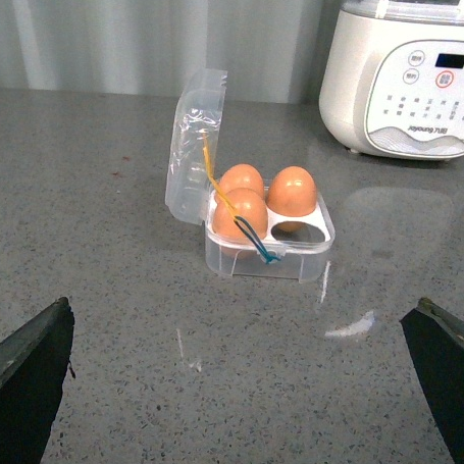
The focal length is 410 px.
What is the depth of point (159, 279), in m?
0.31
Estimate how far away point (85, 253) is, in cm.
32.9
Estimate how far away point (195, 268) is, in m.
0.32
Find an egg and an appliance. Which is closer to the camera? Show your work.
Egg: at (240, 175), depth ~ 33.5 cm
Appliance: at (425, 48), depth ~ 43.0 cm
Depths: 33.5 < 43.0
Closer to the camera: egg
